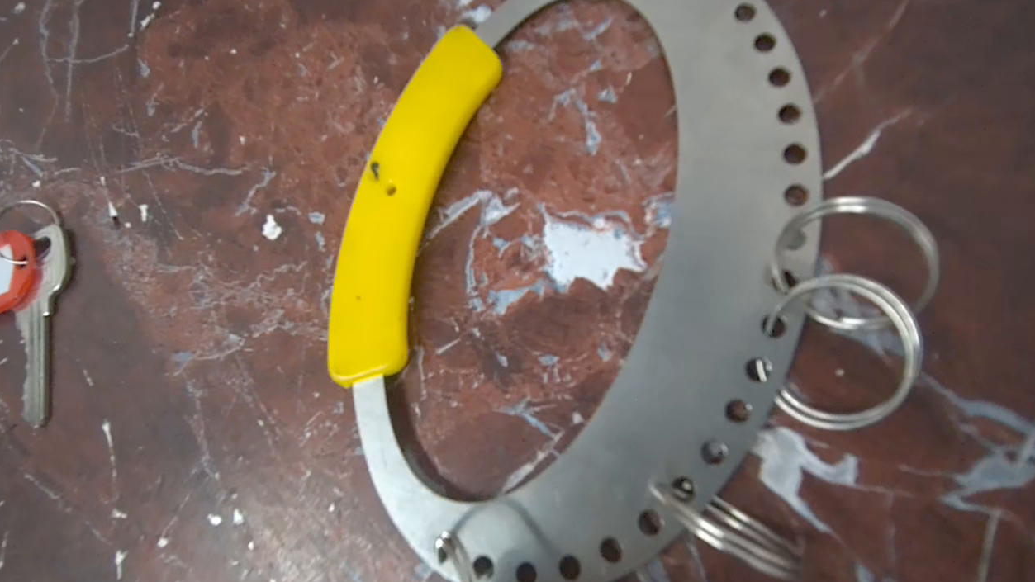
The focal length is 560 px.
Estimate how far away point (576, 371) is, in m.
0.11
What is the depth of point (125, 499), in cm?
13.4
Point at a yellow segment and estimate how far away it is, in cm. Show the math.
Pixel: (452, 83)
Opposite edges: (346, 385), (463, 26)
Apparent span = √((463 − 346)² + (385 − 26)²) = 378 px
Real span ≈ 8.2 cm
Depth = focal length × real span ÷ apparent span = 560 × 8.2 ÷ 378 = 12.1 cm
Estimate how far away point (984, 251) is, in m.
0.10
